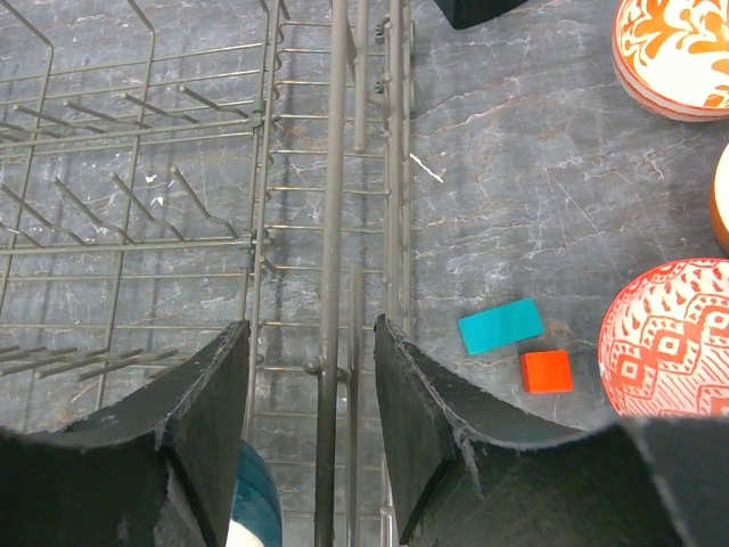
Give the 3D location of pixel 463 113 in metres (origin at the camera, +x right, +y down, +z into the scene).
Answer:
(0.077, -0.126, 0.398)

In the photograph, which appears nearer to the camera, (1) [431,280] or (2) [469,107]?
(1) [431,280]

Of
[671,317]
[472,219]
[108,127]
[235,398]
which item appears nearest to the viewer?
[235,398]

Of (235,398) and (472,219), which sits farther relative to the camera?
(472,219)

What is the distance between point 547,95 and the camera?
0.392 metres

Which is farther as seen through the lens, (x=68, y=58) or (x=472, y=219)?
(x=68, y=58)

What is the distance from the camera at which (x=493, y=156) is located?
0.386 meters

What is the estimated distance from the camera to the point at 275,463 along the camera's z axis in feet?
1.158

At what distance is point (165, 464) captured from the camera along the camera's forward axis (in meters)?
0.063

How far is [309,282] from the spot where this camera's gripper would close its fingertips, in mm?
236

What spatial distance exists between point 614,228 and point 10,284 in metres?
0.504

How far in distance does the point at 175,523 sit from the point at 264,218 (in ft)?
1.140

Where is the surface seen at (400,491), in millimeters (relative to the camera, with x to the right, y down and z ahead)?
(7, 45, 102)

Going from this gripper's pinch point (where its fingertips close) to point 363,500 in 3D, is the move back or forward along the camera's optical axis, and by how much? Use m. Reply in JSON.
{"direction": "forward", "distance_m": 0.189}

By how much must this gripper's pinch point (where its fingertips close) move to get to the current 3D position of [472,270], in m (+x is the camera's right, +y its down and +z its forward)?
(0.094, -0.019, 0.219)

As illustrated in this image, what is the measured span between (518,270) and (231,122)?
0.850ft

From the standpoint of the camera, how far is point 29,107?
467mm

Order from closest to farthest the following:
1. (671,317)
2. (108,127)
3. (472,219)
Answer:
(671,317) → (472,219) → (108,127)

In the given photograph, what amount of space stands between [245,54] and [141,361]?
0.947 ft

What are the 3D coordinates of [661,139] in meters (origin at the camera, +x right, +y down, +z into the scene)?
(0.211, -0.096, 0.372)

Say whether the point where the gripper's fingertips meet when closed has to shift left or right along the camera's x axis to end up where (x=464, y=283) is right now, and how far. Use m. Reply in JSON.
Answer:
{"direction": "right", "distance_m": 0.088}

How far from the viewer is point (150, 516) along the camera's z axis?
60mm

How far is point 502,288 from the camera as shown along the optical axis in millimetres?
361

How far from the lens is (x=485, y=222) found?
374 mm

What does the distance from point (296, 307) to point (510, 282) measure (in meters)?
0.158

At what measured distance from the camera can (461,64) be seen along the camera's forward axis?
0.409m

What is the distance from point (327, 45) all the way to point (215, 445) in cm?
41.3
